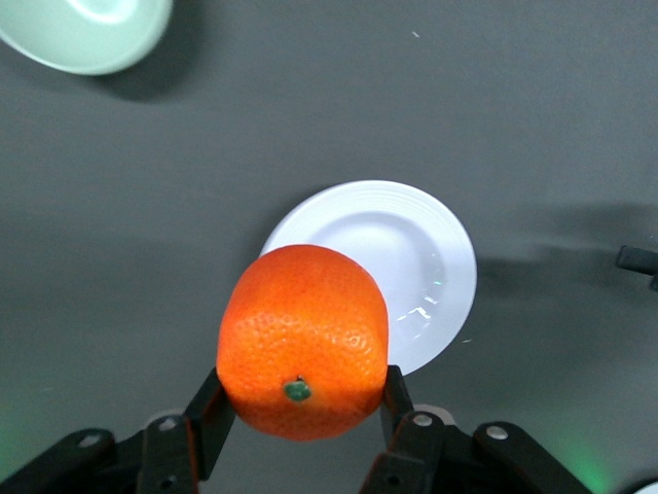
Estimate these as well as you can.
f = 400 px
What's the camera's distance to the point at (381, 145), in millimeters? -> About 391mm.
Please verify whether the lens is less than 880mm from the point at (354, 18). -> Yes.
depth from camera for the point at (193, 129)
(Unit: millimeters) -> About 365mm.
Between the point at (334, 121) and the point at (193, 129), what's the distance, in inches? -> About 5.2in.
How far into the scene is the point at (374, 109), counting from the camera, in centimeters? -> About 38.0cm.
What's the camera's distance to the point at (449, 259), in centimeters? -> About 40.9cm.
